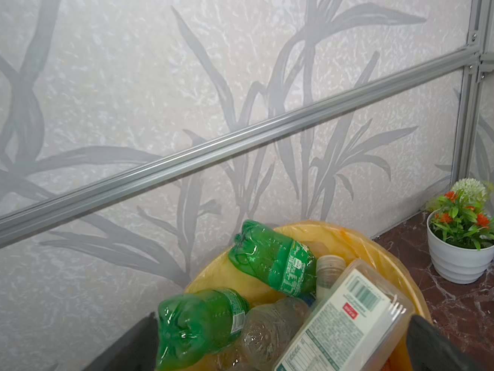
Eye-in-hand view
**In the OpenGL convention, where the camera looks down the negative z axis, which object has a z value nearer to zero, the white flowerpot or the crushed green bottle located at column 266, row 254? Return JSON.**
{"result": "the crushed green bottle"}

**Would the white flowerpot lead if the crushed green bottle located at column 266, row 254 and the white flowerpot got reeled in toward the camera together? Return JSON.**
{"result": "no"}

**Relative to the white flowerpot, is the camera's pointing error a leftward one? Return JSON.**
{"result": "yes"}

**In an unaltered print of this photo, which half, right or left, should you tell a friend to check for the white flowerpot? Return JSON.**
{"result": "right"}

